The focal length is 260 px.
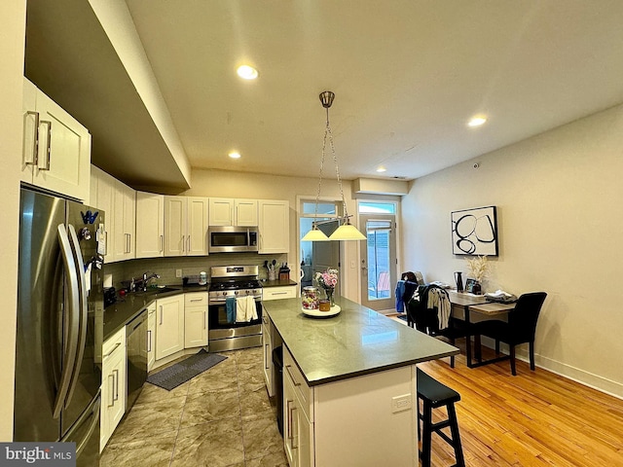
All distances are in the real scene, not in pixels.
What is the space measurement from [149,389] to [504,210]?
4.87 metres

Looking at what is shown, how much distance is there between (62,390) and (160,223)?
2964mm

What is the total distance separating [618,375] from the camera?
256 centimetres

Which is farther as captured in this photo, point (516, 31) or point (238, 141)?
point (238, 141)

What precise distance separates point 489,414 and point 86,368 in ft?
9.87

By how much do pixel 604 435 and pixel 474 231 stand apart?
8.38 ft

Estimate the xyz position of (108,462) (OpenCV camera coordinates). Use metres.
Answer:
(-1.43, 1.62, 1.87)

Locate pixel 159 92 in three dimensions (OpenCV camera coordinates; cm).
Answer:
(-123, -113, 213)

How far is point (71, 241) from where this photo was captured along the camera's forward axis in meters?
1.13

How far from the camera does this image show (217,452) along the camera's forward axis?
1952mm

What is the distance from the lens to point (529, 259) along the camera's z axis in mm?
3346

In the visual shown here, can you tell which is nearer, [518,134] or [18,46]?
[18,46]

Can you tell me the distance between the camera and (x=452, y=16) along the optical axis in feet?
4.98

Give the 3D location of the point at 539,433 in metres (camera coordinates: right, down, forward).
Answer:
(1.81, 1.58, 2.09)

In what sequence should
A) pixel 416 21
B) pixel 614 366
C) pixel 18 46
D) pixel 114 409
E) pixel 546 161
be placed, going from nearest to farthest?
pixel 18 46 < pixel 416 21 < pixel 114 409 < pixel 614 366 < pixel 546 161

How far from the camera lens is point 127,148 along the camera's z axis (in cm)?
252

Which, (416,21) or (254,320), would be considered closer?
(416,21)

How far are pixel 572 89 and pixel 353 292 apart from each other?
4012 millimetres

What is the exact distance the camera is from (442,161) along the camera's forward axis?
422 cm

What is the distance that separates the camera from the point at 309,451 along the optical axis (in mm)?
1351

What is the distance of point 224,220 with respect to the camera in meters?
4.11

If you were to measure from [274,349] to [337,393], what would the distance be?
1.15 meters

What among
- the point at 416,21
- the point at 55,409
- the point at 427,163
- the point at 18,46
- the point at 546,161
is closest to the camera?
the point at 18,46
